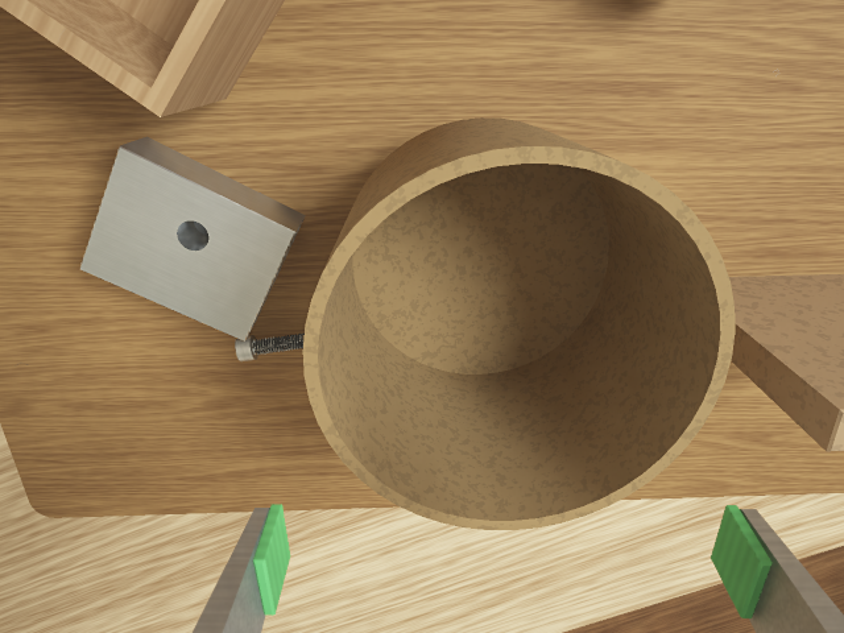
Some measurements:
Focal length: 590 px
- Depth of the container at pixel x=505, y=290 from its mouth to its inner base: 10 centimetres
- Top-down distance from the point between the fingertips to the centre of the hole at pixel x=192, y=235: 11 centimetres
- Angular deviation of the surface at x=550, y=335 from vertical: 90 degrees
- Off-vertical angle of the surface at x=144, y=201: 90 degrees
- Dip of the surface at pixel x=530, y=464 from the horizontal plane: 88 degrees
